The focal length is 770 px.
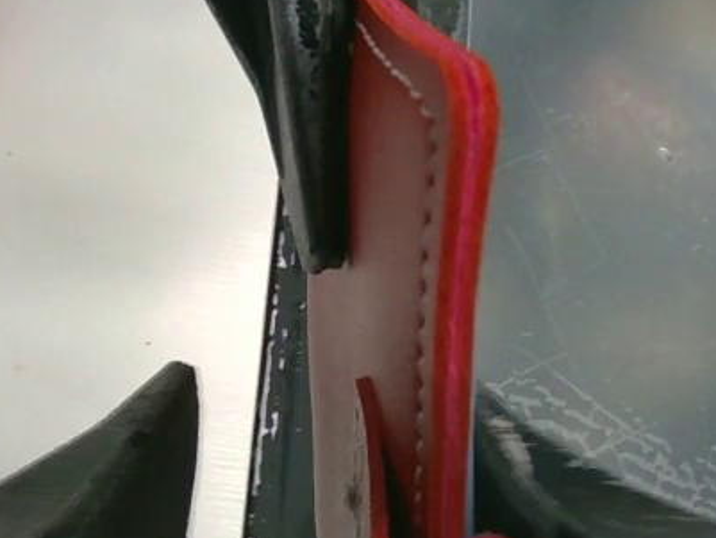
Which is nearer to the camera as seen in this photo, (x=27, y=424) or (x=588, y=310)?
(x=27, y=424)

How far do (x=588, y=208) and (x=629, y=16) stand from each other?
0.589 feet

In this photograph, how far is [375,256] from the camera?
0.277ft

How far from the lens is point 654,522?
7.5 cm

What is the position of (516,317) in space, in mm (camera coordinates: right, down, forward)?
(110, 34, 545)

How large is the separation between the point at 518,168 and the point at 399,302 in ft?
1.696

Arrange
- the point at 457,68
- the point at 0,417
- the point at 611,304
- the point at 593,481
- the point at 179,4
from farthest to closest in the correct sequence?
the point at 611,304, the point at 179,4, the point at 0,417, the point at 593,481, the point at 457,68

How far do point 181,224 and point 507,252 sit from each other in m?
0.229

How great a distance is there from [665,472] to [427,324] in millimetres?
537

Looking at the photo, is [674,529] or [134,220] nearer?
[674,529]

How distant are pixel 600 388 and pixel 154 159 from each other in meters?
0.344

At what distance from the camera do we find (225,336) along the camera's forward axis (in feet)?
1.587

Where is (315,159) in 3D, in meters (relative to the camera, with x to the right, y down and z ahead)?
(-0.005, -0.013, 0.090)

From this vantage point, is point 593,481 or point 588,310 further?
point 588,310

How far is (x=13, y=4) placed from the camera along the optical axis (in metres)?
0.499

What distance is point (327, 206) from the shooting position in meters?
0.093

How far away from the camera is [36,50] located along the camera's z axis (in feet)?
1.625

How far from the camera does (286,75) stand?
3.46 inches

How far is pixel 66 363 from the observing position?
45.2cm

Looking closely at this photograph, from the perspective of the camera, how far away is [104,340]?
0.462m

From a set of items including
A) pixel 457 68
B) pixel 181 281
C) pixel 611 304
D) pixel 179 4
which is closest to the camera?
pixel 457 68

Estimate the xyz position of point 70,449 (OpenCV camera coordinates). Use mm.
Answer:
(-38, 24, 99)

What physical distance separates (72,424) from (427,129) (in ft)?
1.405
